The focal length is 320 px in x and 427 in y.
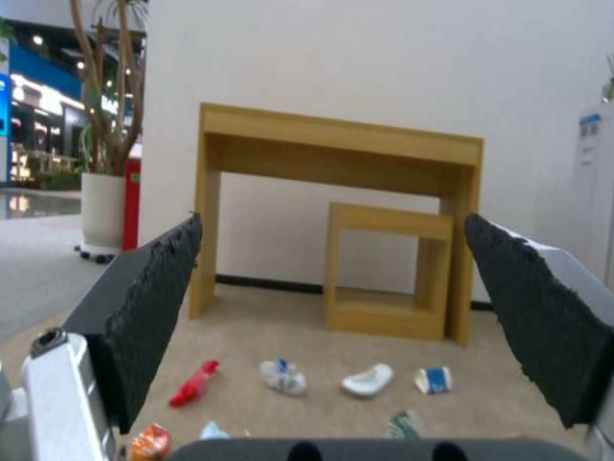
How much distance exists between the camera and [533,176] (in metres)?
2.148

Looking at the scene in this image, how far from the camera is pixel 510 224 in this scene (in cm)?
213.1

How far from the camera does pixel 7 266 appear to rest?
1898 millimetres

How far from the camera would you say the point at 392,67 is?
205.8 centimetres

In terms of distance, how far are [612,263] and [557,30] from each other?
123.7 cm

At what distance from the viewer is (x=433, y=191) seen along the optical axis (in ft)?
6.038

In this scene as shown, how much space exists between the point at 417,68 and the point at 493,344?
4.324 ft

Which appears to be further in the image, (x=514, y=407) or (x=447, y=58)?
(x=447, y=58)

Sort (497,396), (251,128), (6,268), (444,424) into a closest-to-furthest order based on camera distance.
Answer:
(444,424)
(497,396)
(251,128)
(6,268)

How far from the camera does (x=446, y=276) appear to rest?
1544 millimetres

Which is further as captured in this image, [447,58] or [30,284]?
[447,58]

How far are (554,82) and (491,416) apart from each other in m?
1.941

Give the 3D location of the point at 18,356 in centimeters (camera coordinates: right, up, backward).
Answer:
(-93.1, -30.6, -104.0)

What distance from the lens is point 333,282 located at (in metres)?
1.541

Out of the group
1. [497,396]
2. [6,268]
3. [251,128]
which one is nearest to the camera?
[497,396]

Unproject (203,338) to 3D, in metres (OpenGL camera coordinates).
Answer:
(-0.421, -0.329, -1.310)

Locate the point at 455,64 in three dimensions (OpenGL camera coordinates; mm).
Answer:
(965, 808, -2078)

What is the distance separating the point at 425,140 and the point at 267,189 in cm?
99.4

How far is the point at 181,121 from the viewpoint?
200.9 centimetres

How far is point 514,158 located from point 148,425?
233.7 centimetres

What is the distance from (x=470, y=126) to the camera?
2103 mm

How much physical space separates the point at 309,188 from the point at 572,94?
6.021ft
